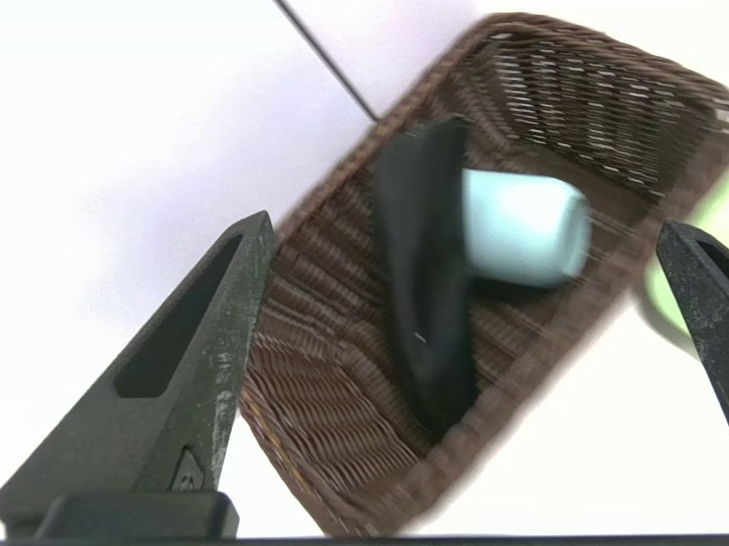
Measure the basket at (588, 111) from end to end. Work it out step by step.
Actual size ≈ 29.5 cm
Endpoints: (271, 461), (640, 50)
Size in the image = sqrt((640 - 271)^2 + (461 - 50)^2) = 552 px
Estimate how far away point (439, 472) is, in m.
0.241
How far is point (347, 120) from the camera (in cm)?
34.7
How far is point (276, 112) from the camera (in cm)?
31.6
